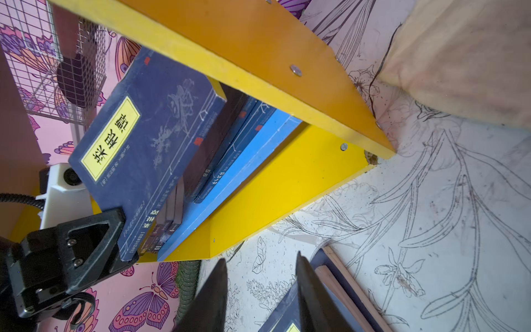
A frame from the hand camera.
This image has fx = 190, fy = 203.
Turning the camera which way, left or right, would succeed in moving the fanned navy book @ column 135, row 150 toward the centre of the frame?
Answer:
left
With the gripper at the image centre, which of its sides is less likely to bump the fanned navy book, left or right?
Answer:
right
